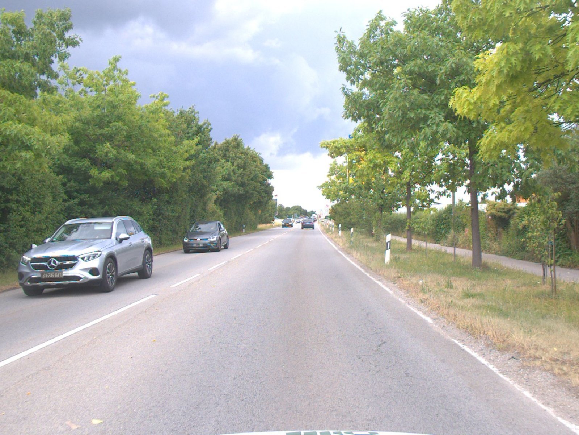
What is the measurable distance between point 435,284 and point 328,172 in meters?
45.2

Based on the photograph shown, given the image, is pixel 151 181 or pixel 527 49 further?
pixel 151 181

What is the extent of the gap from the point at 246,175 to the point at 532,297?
4930 cm

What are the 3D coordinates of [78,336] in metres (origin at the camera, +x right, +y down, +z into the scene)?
(-2.70, 1.44, 7.53)

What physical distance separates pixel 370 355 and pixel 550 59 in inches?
147

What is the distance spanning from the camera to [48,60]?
17.7 meters

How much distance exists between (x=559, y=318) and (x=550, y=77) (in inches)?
125

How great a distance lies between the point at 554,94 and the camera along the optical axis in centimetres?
804

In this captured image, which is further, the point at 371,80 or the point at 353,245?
the point at 353,245

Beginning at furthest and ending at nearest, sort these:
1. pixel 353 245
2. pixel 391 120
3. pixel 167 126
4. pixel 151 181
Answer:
pixel 151 181 > pixel 167 126 > pixel 353 245 > pixel 391 120

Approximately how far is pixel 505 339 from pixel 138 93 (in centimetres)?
2520

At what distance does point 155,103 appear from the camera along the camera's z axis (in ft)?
97.0

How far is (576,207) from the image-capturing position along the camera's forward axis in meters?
19.5

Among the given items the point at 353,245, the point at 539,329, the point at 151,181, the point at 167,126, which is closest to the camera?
the point at 539,329

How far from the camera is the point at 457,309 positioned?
8858 mm

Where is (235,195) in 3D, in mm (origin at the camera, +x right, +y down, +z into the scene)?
(-5386, -2077, 58466)

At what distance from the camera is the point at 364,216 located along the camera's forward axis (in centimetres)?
4022

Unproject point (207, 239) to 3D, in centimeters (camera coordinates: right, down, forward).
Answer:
(-398, 103, 2854)

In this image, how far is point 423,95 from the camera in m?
16.2

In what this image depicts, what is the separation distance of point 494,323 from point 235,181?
157ft

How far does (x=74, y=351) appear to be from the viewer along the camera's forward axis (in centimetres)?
659

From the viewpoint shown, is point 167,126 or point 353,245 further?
point 167,126

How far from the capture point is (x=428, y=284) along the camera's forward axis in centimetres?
1151
